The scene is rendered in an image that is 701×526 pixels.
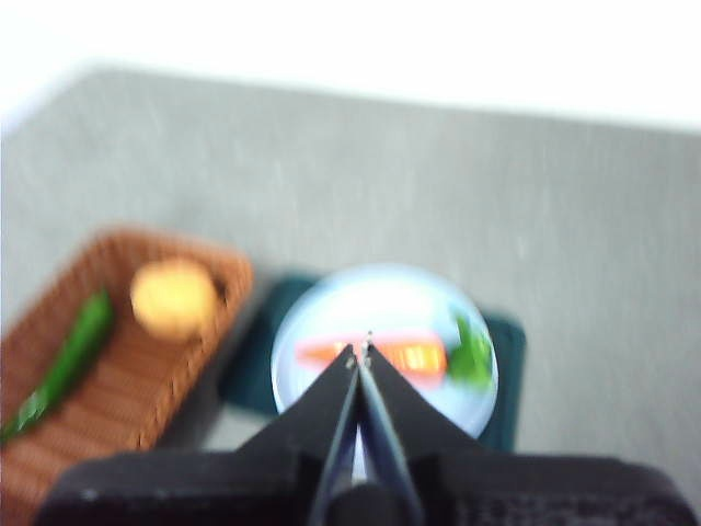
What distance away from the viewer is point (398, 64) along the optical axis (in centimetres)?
75.2

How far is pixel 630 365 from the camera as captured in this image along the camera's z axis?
0.45 meters

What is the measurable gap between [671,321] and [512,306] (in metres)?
0.15

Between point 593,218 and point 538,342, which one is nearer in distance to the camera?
point 538,342

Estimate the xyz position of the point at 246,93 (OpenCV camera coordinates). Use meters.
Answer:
(-0.183, -0.275, 0.810)

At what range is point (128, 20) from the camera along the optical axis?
0.85m

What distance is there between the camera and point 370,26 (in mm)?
723

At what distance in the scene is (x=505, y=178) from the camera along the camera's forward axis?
2.059ft

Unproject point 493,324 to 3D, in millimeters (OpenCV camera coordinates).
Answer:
(131, 62, 481)

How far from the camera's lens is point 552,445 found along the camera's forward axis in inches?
16.03

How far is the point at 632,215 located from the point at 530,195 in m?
0.11

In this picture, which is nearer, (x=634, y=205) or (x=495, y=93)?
(x=634, y=205)

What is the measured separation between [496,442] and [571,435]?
63 millimetres

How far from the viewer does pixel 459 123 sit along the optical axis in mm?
709

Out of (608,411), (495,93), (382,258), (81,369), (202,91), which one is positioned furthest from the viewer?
(202,91)

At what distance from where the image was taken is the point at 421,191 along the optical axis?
62.6 centimetres

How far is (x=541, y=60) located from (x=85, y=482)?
2.449 feet
